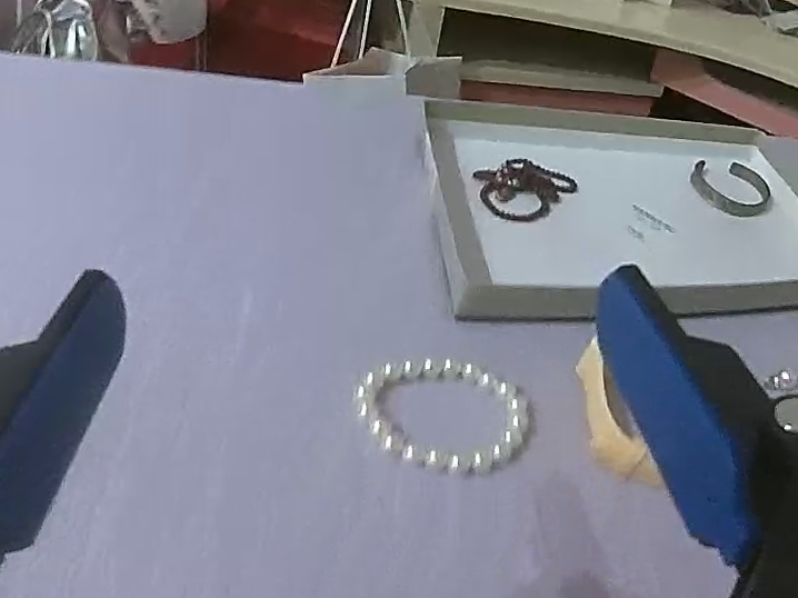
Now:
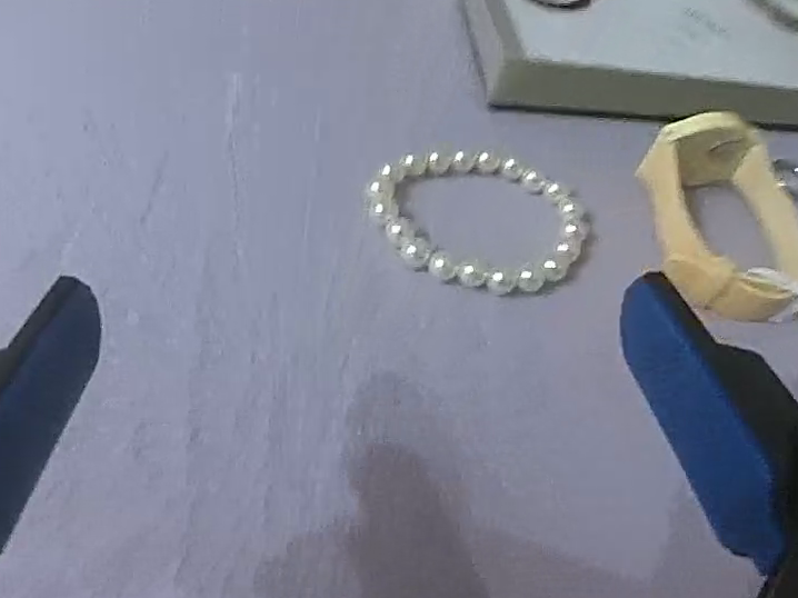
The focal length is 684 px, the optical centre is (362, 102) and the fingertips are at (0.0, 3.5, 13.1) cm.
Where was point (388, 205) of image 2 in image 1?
[371, 406]
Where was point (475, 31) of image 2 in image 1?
[443, 251]
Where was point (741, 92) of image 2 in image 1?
[680, 291]
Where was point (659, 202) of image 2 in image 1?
[590, 394]
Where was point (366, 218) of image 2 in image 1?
[352, 420]
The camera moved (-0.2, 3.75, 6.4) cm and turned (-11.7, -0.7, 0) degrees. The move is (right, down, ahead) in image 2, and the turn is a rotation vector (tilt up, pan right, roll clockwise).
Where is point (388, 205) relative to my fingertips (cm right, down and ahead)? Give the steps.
Match in image 1: (371, 406)
Lens distortion: too large to triangulate
Depth by eye ≈ 22.6 cm
Right of the camera = (x − centre x) × depth ÷ focal length = (388 − 362) × 22.6 ÷ 684 = 0.9 cm
Down from the camera = (y − centre y) × depth ÷ focal length = (205 − 102) × 22.6 ÷ 684 = 3.4 cm
From the fingertips = (right, down, depth) − fingertips = (0.9, 3.4, 22.6) − (0.0, 3.5, 13.1) = (0.9, -0.1, 9.5) cm
Between the fingers? no
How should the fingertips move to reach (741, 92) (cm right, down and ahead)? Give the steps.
Match in image 1: (680, 291)
Lens distortion: too large to triangulate
Depth by eye ≈ 27.2 cm
Right of the camera ≈ 16.9 cm
Down from the camera ≈ -0.4 cm
From the fingertips = (right, down, depth) − fingertips = (16.9, -0.4, 27.2) − (0.0, 3.5, 13.1) = (16.9, -3.9, 14.1) cm
Between the fingers? no
